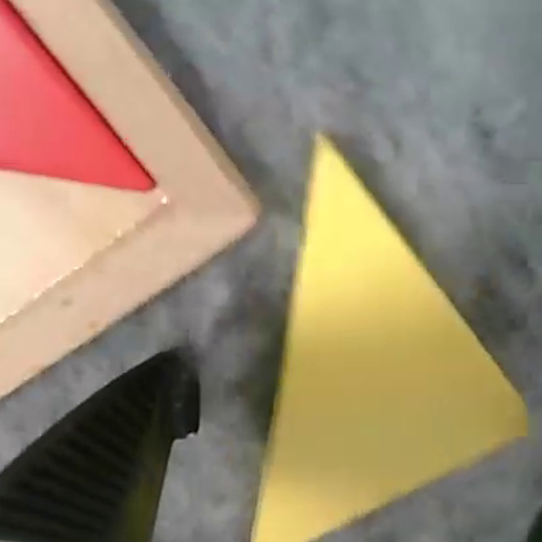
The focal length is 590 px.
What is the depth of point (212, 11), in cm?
9.1
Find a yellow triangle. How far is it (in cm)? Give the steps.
Position in the image: (378, 361)
Edges: (284, 350), (511, 386)
Apparent size = sqrt((511 - 284)^2 + (386 - 350)^2) = 230 px
True size: about 4.2 cm
Depth = focal length * true size / apparent size = 590 * 4.2 / 230 = 10.8 cm
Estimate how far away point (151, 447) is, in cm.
9.8
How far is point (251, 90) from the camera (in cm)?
9.6
